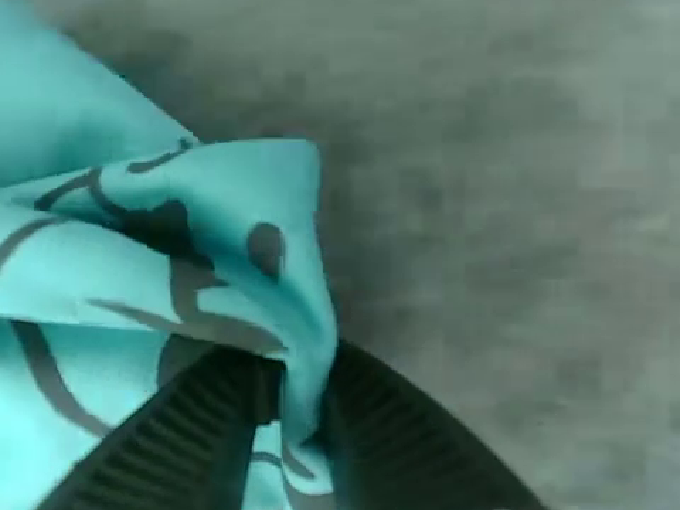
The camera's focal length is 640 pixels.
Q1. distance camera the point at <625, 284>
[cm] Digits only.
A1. 17.0

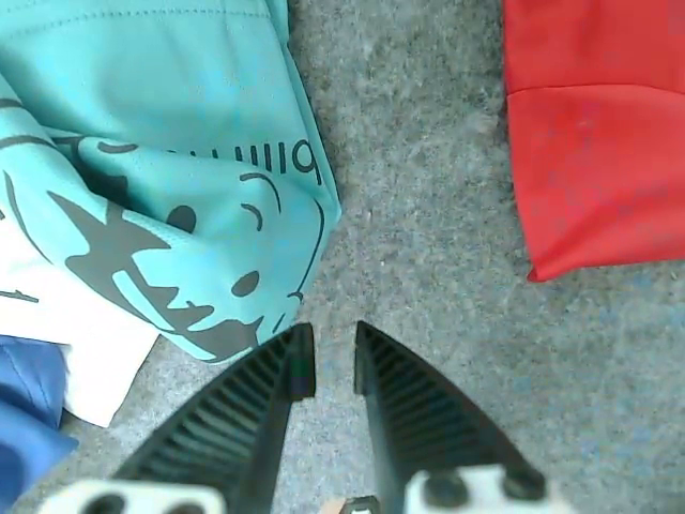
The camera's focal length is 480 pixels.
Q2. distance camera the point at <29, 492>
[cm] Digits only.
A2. 26.7

